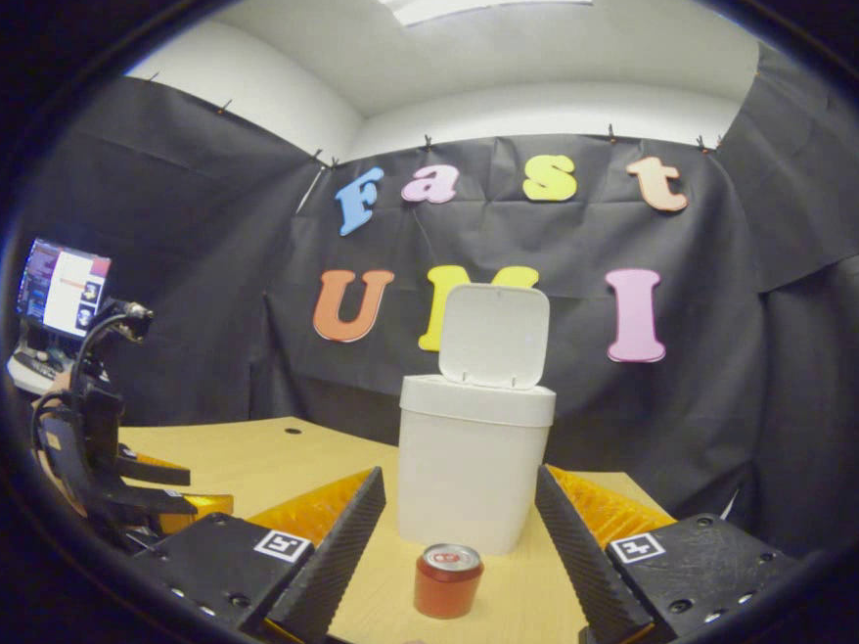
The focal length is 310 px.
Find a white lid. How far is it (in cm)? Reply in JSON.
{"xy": [434, 396], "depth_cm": 37.9}
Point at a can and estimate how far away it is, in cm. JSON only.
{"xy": [447, 566], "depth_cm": 24.0}
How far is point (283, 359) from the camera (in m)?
1.075
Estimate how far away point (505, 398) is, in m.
0.366
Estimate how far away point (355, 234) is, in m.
1.158
